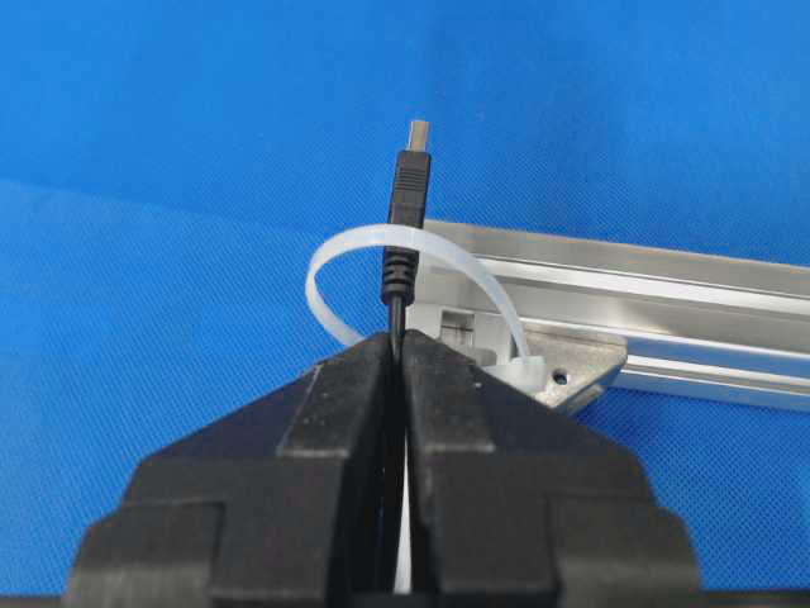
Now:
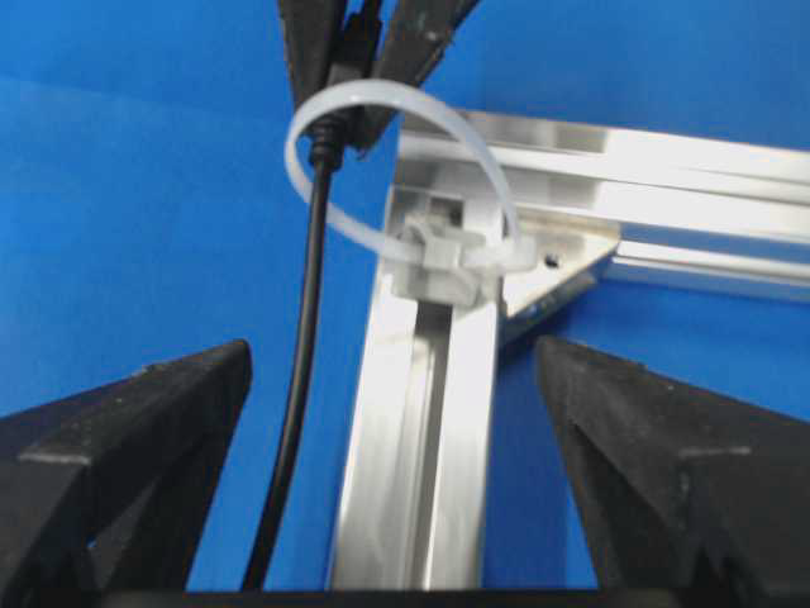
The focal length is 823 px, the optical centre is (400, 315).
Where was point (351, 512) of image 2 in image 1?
out of view
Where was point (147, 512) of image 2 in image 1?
on the gripper
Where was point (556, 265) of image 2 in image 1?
[564, 379]
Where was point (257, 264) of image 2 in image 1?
[277, 373]
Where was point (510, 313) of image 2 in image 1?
hidden
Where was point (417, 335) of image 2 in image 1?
hidden
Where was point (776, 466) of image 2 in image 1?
on the gripper
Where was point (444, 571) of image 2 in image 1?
out of view
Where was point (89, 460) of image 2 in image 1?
on the gripper
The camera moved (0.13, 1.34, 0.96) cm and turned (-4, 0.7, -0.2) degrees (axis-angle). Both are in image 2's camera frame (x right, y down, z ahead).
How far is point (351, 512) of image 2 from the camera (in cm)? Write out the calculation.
In image 1: out of view, so can't triangulate
Depth ≈ 15.9 cm
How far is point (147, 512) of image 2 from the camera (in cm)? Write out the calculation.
In image 1: it moves with the camera, so can't triangulate
Depth ≈ 12.5 cm
